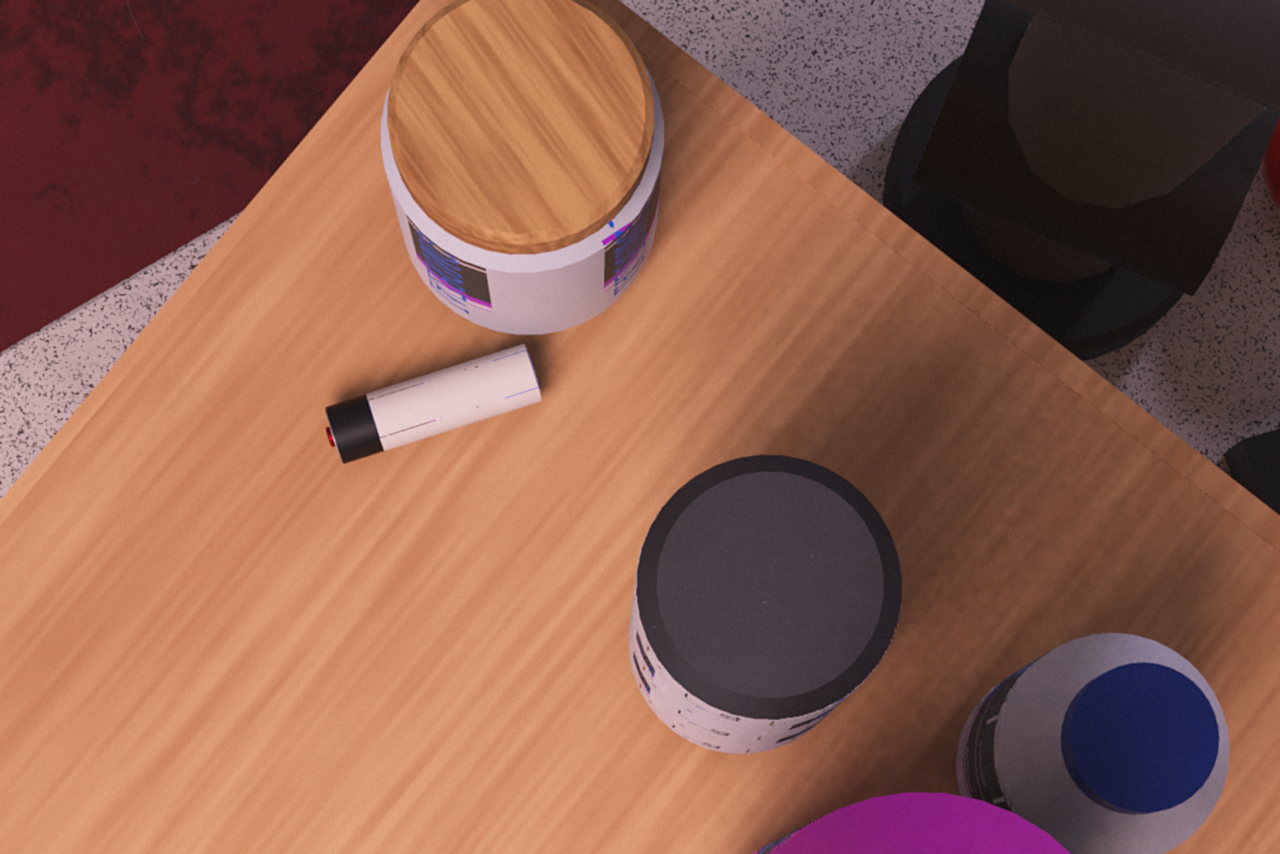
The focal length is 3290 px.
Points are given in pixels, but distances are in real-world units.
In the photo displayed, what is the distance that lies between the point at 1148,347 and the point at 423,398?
1.775ft

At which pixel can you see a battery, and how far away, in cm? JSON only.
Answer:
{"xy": [432, 404], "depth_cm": 77.6}

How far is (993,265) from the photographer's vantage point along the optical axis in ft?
4.023

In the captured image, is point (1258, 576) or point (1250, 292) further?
point (1250, 292)

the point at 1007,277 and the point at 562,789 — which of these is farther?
the point at 1007,277

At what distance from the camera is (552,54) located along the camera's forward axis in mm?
700

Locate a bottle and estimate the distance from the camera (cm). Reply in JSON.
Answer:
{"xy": [1100, 746], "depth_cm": 65.8}

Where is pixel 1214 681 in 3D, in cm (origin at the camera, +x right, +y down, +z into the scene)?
(13.7, 6.1, 78.3)

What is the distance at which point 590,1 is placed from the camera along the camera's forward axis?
2.644 feet

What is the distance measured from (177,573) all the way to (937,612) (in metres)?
0.181

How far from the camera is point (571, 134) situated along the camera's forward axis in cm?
69.7

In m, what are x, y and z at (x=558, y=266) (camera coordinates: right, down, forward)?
(-0.018, -0.035, 0.713)

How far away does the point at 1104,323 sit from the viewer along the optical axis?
4.014ft

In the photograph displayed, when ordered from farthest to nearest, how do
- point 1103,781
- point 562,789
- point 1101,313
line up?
point 1101,313 → point 562,789 → point 1103,781

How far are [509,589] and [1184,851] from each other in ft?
0.561

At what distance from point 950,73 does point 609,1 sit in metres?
0.450

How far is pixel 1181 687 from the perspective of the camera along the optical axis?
25.99 inches

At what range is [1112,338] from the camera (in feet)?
4.020

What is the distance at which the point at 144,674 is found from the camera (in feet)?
2.559
